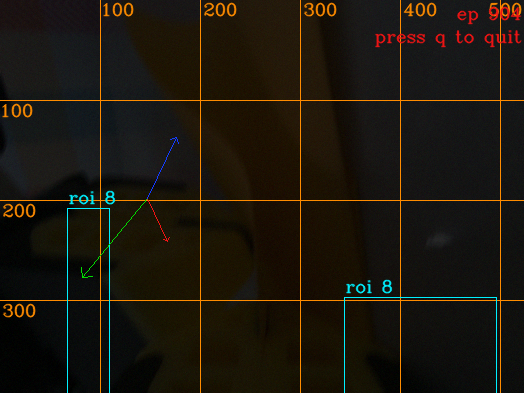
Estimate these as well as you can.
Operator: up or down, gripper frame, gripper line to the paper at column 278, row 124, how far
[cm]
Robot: Up by 5.5cm
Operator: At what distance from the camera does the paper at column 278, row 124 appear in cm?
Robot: 7.6cm
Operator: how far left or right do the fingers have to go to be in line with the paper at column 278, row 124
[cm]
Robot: Right by 0.3cm
